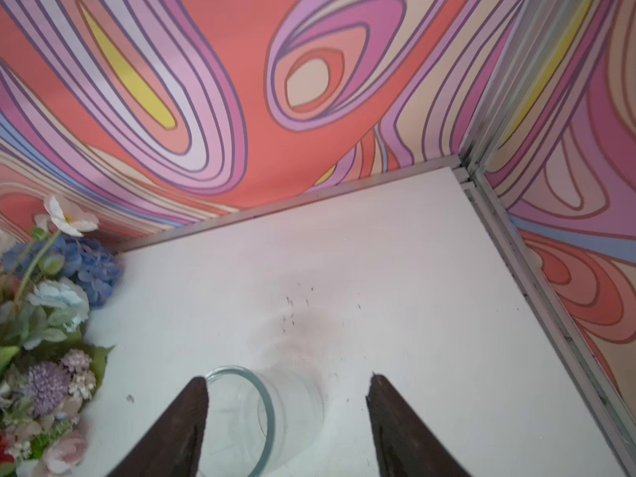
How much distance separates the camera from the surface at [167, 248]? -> 468 mm.
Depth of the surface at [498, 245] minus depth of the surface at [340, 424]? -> 93 mm.
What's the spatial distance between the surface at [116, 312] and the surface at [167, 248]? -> 130 mm.
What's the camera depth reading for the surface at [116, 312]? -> 421 mm.
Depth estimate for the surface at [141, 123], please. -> 330 mm.
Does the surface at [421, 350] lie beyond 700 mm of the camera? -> No.
